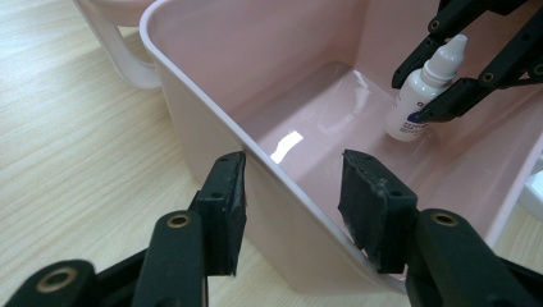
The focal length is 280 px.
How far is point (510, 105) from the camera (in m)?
0.19
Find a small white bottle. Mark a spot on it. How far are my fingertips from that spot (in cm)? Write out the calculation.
Where the fingertips would meet: at (294, 172), depth ≈ 11.4 cm
Small white bottle: at (428, 79), depth ≈ 17.8 cm
Forward = object depth − fingertip depth = 17.8 − 11.4 = 6.4 cm
Right of the fingertips ≈ 9.2 cm
Down from the fingertips ≈ -5.5 cm
Straight-line distance = √(forward² + right² + down²) = √(6.4² + 9.2² + (-5.5)²) = 12.5 cm
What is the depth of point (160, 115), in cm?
24.3
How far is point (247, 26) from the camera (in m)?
0.17
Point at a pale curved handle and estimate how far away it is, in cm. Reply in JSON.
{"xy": [104, 15], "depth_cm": 13.0}
